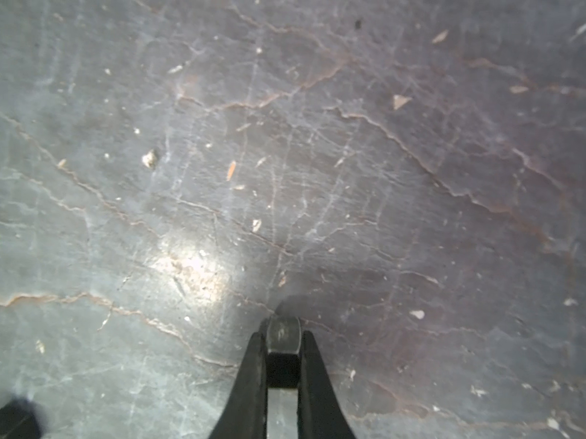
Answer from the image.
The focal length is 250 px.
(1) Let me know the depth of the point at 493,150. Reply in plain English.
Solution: Roughly 3.6 inches.
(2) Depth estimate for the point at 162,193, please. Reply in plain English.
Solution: 3.6 inches.
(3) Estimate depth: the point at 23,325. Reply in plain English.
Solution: The point at 23,325 sits about 3.9 inches away.
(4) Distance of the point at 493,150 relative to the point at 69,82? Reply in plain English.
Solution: roughly 6.2 inches
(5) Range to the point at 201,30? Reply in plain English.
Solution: It's about 3.3 inches away.
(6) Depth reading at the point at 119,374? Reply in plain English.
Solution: 4.0 inches or so.
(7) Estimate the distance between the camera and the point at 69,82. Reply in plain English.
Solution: It's roughly 3.4 inches from the lens.
